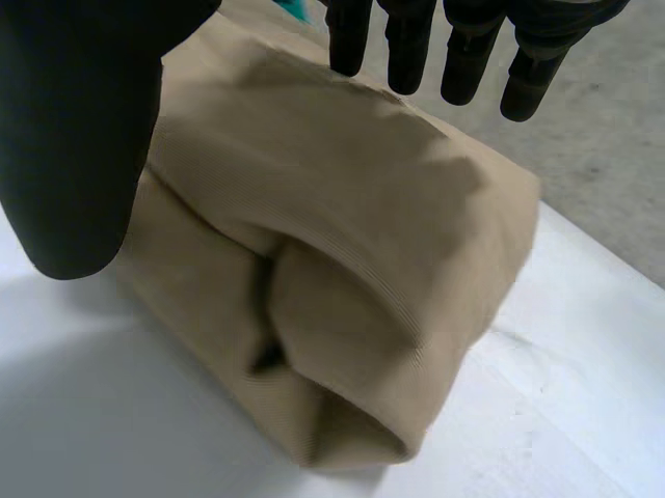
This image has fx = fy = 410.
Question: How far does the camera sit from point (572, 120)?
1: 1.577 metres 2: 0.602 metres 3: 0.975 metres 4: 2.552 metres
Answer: 2

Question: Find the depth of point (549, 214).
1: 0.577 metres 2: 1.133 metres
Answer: 1

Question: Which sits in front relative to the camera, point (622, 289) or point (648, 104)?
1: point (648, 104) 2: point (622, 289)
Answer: 2

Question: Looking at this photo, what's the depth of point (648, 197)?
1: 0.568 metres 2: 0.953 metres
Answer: 1

